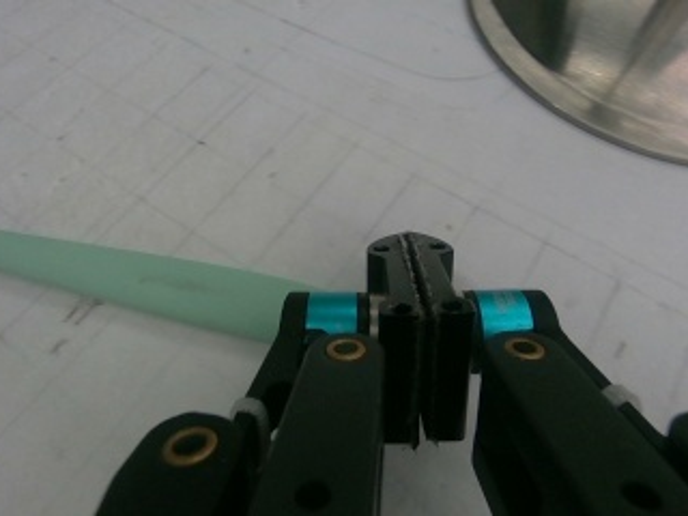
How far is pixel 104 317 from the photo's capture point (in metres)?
0.115

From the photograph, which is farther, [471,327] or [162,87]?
[162,87]

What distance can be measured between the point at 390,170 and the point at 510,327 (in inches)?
2.65

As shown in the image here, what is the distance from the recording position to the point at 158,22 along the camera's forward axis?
0.164m

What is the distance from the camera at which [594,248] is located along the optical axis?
0.383 feet

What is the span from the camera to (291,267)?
0.389ft

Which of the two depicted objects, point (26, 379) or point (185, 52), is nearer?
point (26, 379)

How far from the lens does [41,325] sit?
0.376ft

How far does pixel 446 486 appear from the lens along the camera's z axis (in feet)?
0.310

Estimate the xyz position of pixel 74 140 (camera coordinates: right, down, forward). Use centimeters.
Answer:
(-8.0, -3.5, 14.1)

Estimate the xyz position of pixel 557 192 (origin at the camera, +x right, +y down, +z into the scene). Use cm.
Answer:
(5.8, -1.8, 12.5)

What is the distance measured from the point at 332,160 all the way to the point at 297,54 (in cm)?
4.6

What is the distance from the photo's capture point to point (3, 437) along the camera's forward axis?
0.103 meters

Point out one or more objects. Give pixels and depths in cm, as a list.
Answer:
- green handle (119, 271): 11.9 cm

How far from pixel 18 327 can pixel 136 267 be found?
3.0 centimetres

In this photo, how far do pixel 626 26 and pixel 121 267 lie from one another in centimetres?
16.5

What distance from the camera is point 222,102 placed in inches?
5.73

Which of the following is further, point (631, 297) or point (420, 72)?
point (420, 72)
